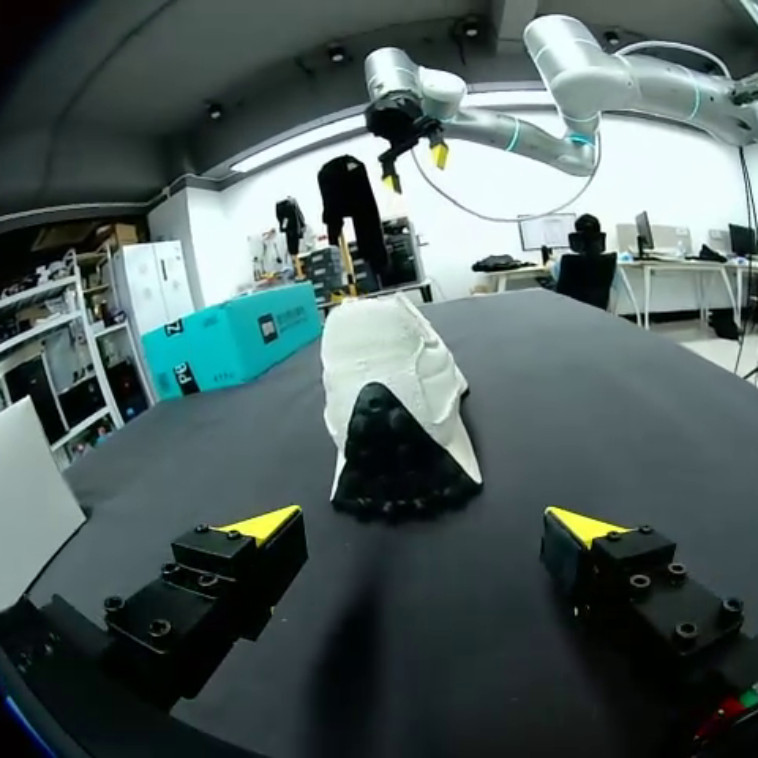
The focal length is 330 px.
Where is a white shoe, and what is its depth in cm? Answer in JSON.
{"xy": [394, 382], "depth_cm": 15.9}
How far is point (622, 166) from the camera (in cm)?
252.9
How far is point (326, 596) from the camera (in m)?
0.13
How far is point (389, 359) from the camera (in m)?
0.16
